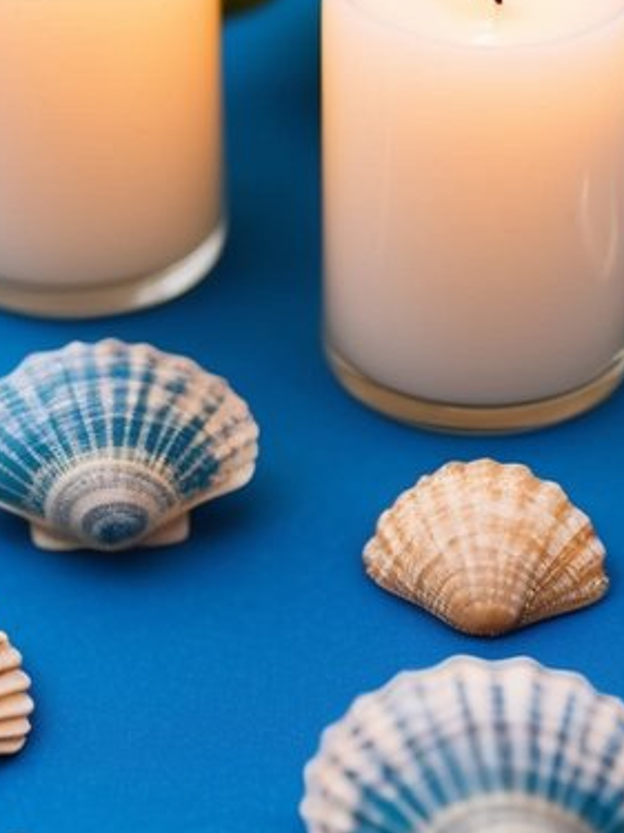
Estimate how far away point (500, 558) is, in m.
0.87
